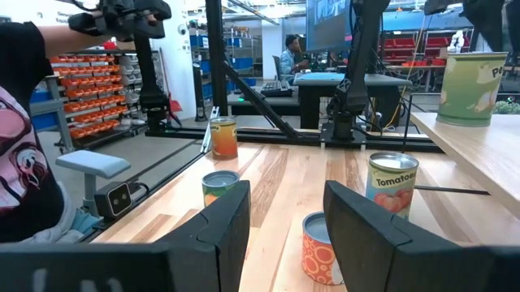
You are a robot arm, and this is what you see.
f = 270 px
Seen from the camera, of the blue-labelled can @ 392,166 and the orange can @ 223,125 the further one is the orange can.
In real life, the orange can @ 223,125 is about 106 mm long.
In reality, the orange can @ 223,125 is 59 mm wide.
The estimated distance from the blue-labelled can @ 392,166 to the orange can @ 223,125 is 404 mm.
